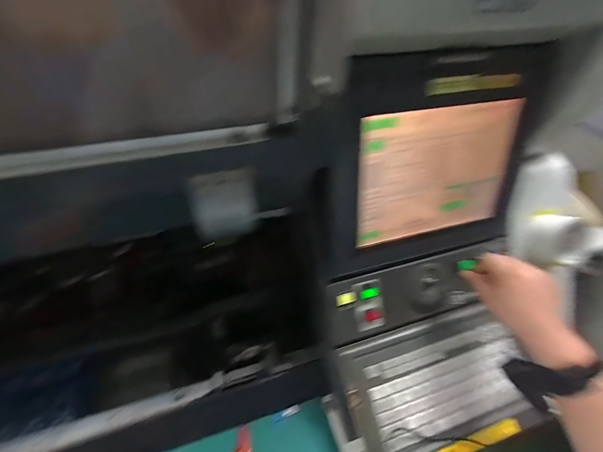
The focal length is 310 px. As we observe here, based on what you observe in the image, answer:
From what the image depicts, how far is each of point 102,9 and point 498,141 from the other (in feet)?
2.111

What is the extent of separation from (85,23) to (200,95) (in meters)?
0.188

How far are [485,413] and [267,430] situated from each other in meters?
0.363

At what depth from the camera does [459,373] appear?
52.2 cm

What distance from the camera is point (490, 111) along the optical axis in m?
0.434

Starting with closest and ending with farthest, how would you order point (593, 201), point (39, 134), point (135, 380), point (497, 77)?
point (497, 77) → point (39, 134) → point (135, 380) → point (593, 201)

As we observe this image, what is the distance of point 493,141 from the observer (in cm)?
48.8

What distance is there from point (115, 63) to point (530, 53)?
2.295 feet

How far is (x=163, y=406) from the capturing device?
56.3 centimetres

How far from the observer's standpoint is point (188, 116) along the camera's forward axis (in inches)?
20.88

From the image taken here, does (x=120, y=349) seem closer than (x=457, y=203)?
No

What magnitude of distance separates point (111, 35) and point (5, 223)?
325mm

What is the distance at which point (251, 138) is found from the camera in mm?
303

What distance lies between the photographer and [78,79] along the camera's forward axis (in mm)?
480

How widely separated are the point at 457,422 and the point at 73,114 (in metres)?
0.786

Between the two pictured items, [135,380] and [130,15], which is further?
[135,380]

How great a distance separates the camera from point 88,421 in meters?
0.559

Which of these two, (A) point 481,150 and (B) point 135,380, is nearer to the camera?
(A) point 481,150

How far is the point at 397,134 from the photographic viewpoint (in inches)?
16.38

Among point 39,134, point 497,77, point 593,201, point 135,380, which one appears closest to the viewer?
point 497,77

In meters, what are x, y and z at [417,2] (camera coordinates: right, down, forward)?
(0.156, -0.302, 0.424)

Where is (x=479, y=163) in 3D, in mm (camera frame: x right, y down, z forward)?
(296, -104, 520)

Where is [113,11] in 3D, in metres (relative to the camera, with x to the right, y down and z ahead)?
(-0.290, -0.331, 0.470)
